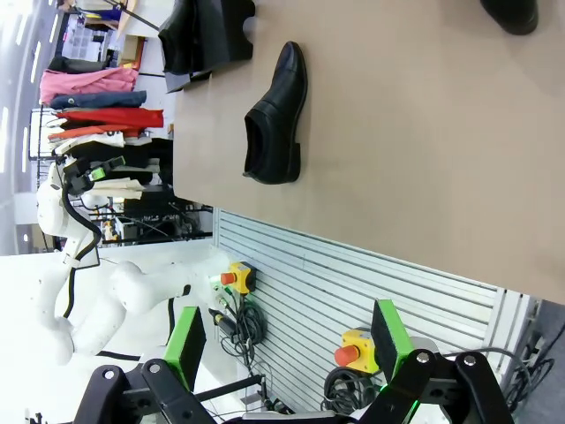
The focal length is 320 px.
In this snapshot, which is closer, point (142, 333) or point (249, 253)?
point (249, 253)

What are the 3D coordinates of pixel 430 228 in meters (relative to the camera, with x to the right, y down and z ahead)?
(0.195, 0.014, 0.393)

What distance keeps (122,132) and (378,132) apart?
1910 millimetres

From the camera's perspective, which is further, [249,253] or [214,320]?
[214,320]

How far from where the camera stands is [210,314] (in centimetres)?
122.8

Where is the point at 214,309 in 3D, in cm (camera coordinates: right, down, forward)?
(-26.6, 35.9, 120.2)

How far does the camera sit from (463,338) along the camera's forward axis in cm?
47.4

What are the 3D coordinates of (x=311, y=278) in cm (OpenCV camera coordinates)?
(7.1, 15.2, 78.8)

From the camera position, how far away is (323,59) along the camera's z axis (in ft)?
1.694

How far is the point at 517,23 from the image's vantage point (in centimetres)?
23.3

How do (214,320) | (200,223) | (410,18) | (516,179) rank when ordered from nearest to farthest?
(516,179), (410,18), (214,320), (200,223)

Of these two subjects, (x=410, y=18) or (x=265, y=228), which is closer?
(x=410, y=18)

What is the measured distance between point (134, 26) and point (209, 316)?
373.7 cm

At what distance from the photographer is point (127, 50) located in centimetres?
529.0

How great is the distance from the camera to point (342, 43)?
479 millimetres

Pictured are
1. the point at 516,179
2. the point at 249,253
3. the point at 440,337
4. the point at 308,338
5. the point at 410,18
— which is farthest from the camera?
the point at 249,253

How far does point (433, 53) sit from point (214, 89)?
65.2cm

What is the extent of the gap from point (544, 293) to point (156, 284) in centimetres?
95.2

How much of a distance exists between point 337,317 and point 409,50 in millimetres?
583

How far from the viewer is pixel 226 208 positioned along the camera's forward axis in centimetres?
82.6

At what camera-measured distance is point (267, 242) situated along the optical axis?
0.933 m

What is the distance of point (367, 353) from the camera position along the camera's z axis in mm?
586

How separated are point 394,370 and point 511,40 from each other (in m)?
0.389
